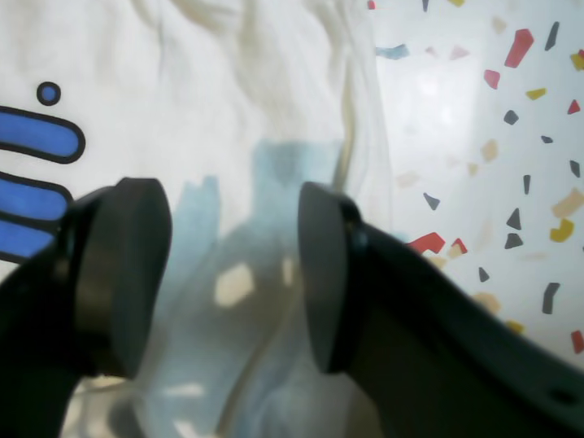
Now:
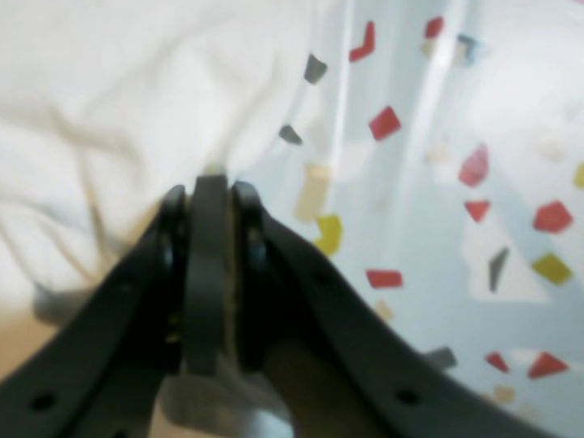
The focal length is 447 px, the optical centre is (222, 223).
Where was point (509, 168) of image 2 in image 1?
out of view
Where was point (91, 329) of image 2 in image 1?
on the gripper
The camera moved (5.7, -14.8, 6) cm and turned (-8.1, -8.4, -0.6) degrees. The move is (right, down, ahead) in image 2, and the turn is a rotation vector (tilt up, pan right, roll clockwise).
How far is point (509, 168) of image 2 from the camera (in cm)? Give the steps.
Same point in image 1: out of view, so can't triangulate
Depth ≈ 12.4 cm
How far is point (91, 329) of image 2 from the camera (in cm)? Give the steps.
Same point in image 1: it moves with the camera, so can't triangulate
Depth ≈ 7.0 cm
